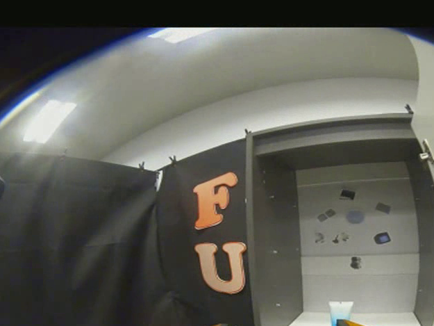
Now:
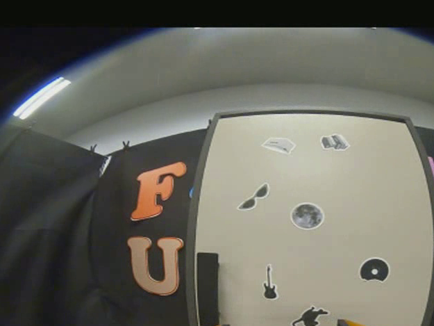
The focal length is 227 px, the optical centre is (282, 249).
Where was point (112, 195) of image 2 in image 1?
[173, 208]
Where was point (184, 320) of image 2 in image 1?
[249, 315]
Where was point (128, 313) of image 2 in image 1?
[199, 312]
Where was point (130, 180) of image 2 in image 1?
[187, 192]
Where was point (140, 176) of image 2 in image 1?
[196, 189]
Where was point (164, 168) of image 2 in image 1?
[217, 179]
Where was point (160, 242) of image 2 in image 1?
[224, 246]
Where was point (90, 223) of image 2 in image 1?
[154, 235]
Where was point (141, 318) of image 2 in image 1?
[211, 315]
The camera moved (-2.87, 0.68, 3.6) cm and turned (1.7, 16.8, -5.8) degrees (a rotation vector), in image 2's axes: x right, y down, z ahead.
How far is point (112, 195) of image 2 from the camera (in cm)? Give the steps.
In image 1: (173, 208)
Lens distortion: too large to triangulate
Depth by eye ~ 95.4 cm
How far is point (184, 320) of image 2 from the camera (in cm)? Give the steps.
In image 1: (249, 315)
Lens distortion: too large to triangulate
Depth by eye ~ 86.7 cm
